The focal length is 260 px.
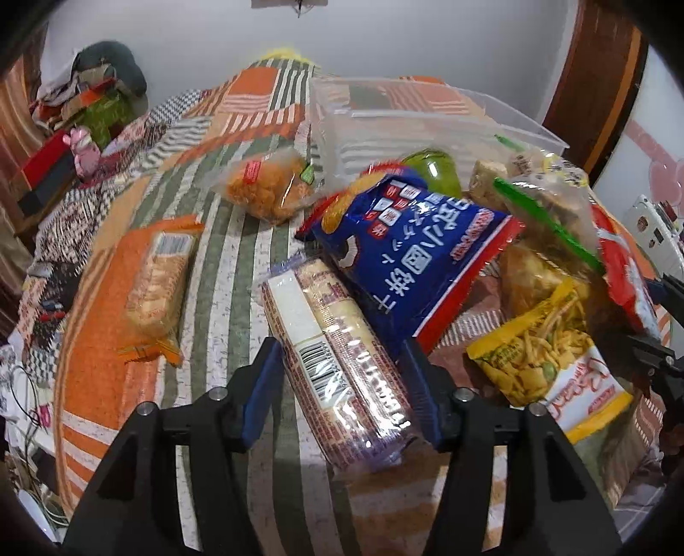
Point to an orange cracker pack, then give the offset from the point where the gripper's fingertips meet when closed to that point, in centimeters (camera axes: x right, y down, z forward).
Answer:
(158, 287), offset (-11.1, -2.8, 0.0)

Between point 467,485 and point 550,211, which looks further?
point 550,211

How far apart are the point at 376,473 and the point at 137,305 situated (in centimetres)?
15.5

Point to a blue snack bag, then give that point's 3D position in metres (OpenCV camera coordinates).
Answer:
(419, 252), at (0.033, -0.010, 0.110)

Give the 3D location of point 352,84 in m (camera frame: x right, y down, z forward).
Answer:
(0.012, -0.225, 0.247)

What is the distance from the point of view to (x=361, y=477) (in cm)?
8.6

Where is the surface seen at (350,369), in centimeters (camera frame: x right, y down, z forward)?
(0.3, 3.8, 10.2)

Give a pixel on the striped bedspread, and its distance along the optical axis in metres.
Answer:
(222, 257), 0.166 metres

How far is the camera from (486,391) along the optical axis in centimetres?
10.6

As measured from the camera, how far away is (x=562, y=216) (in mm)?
104

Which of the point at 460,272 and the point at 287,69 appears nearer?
the point at 460,272

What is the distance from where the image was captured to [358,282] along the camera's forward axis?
0.125 m

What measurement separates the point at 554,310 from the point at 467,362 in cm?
5.1

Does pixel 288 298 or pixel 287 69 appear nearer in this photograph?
pixel 288 298

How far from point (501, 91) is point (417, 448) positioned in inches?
90.35

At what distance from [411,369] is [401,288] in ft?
0.115

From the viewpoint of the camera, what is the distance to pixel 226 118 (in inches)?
17.61

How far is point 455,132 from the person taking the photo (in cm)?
17.1

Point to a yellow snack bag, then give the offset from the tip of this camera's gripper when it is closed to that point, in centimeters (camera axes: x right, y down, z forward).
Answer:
(543,359), offset (8.8, 0.1, -4.5)

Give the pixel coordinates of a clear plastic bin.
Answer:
(428, 124)

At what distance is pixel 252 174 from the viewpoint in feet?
0.534

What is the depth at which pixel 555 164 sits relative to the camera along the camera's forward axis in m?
0.111
